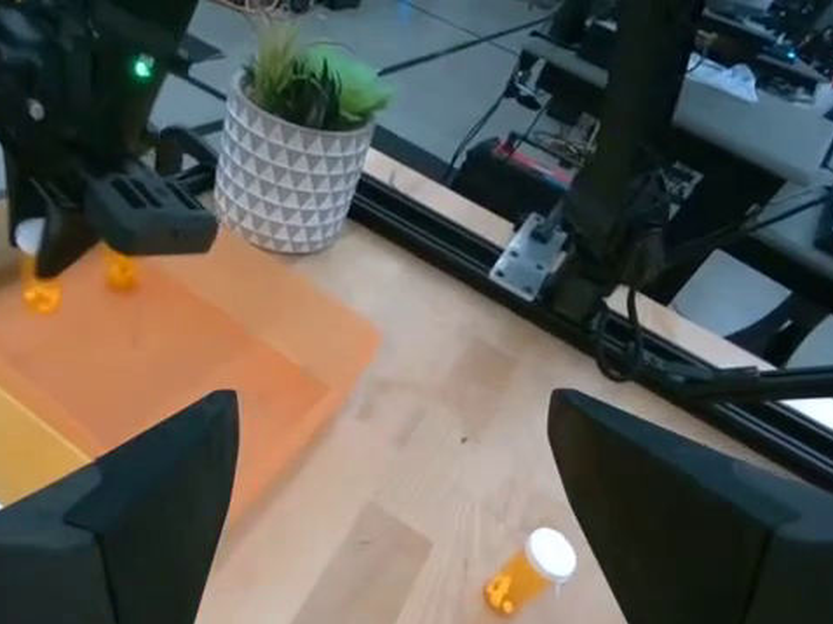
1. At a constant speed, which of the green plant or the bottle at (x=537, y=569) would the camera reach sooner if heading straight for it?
the bottle
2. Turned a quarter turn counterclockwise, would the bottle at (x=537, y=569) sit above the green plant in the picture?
yes
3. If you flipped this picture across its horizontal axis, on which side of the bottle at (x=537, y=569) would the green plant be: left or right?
left
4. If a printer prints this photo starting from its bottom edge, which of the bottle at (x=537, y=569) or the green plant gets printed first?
the bottle
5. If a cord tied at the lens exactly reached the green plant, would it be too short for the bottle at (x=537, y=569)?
no
